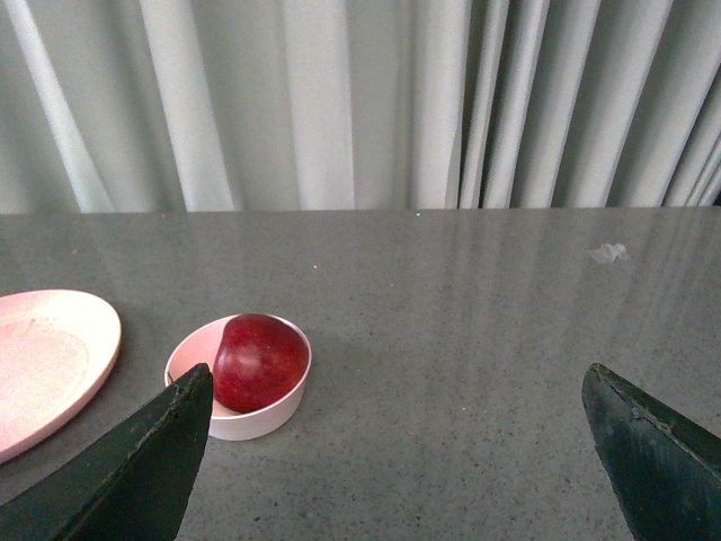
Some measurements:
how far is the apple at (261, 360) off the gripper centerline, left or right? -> I'd say 8.6 cm to the left.
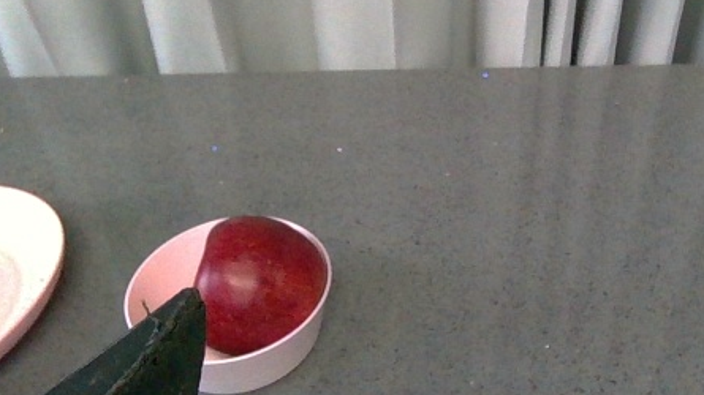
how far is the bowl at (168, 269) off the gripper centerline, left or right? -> I'd say 17.0 cm to the left.
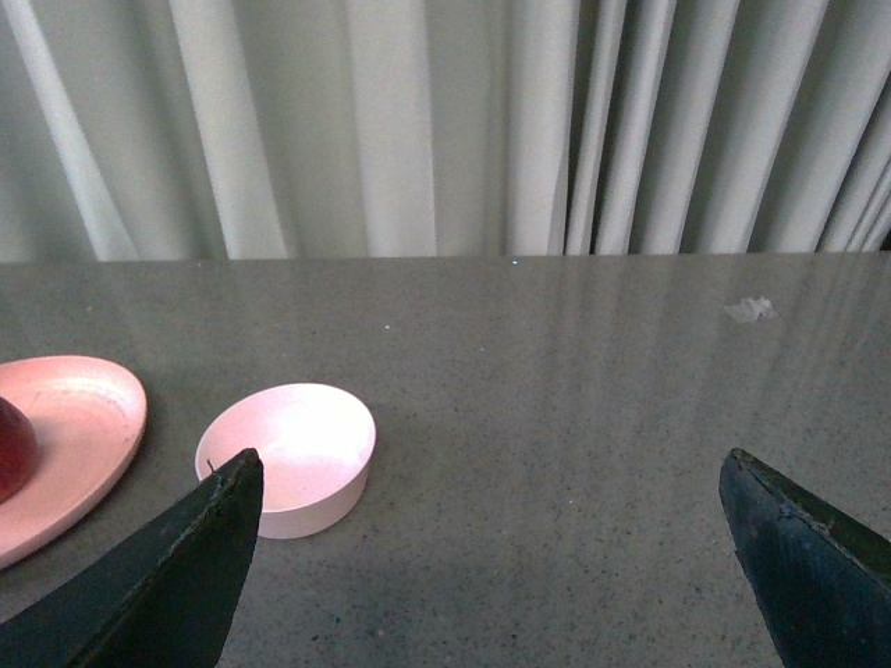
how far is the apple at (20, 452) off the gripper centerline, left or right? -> I'd say 31.6 cm to the left.
